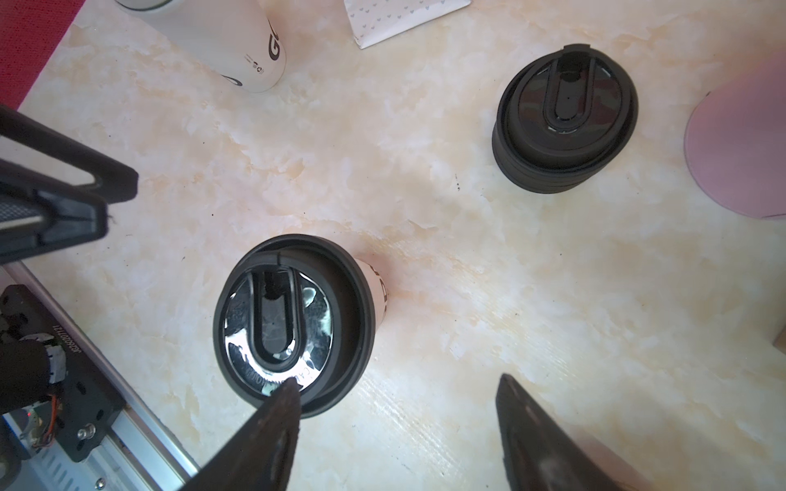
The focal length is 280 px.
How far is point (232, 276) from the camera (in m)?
0.136
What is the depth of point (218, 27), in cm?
20.8
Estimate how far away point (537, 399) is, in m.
0.223
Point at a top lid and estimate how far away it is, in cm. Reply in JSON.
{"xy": [571, 111], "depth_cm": 18.4}
